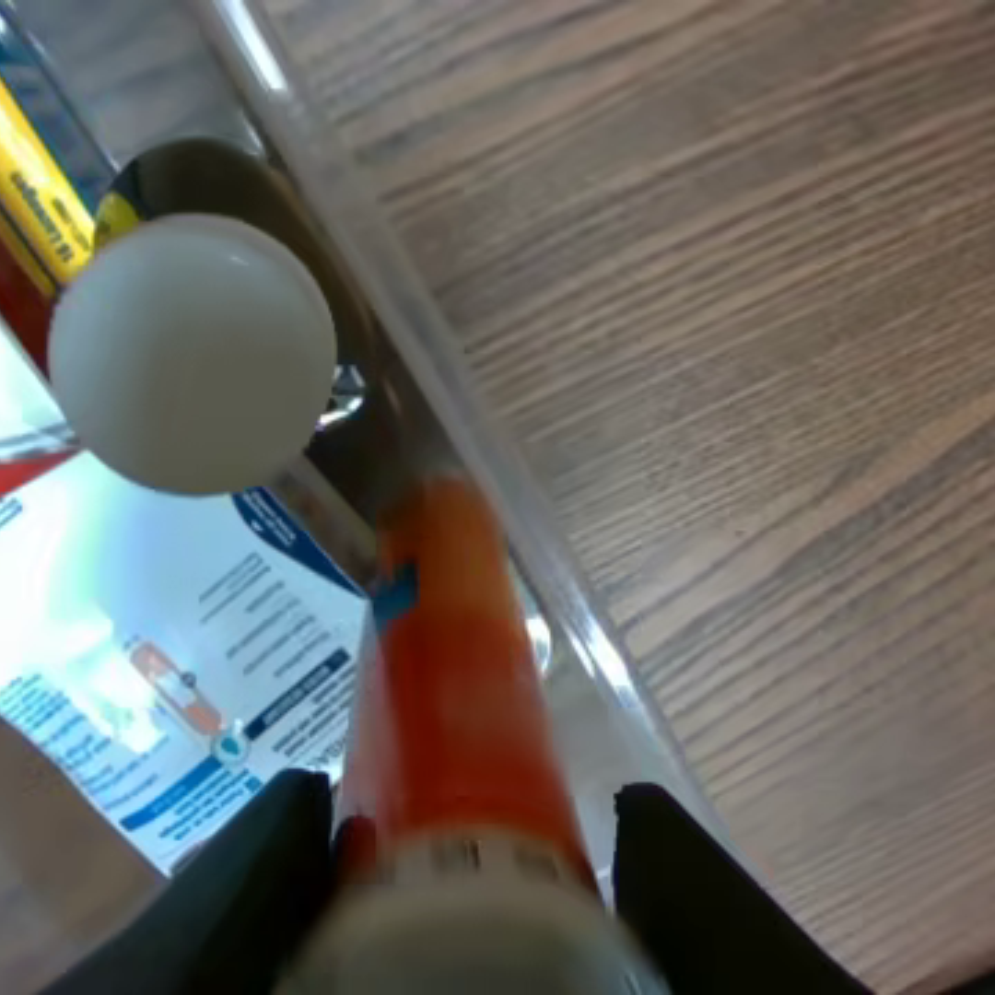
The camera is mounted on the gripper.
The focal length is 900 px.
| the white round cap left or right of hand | Left. |
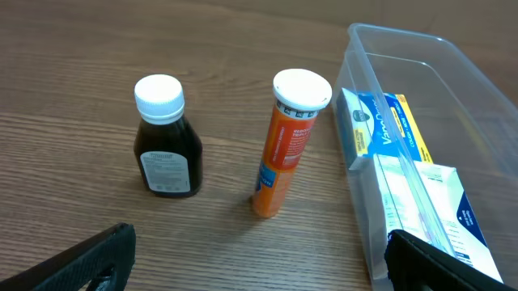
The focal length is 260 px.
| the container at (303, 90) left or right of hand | Right. |
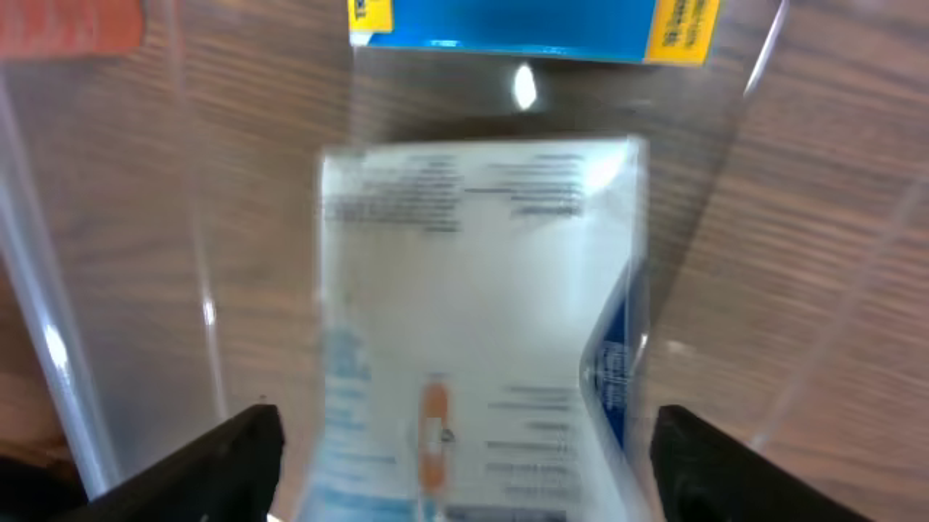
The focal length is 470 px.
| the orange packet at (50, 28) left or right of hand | Left. |
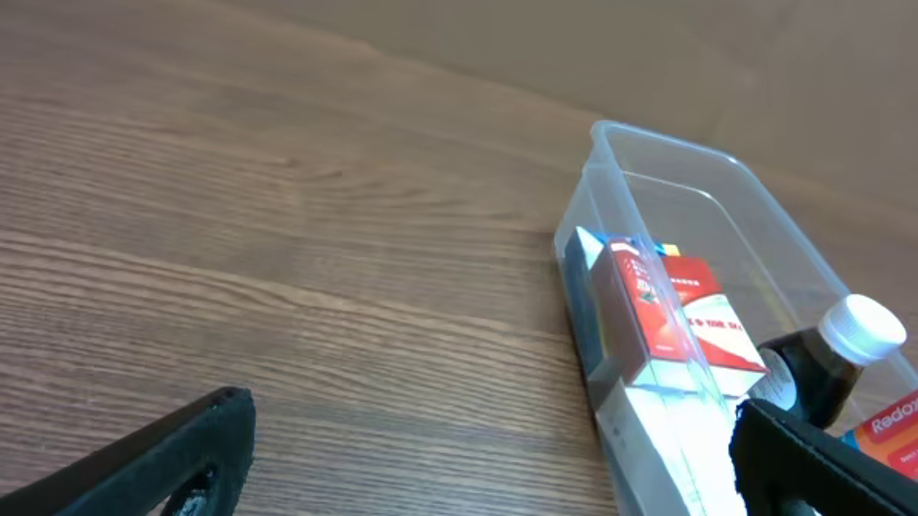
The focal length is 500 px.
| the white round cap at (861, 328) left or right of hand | Right. |
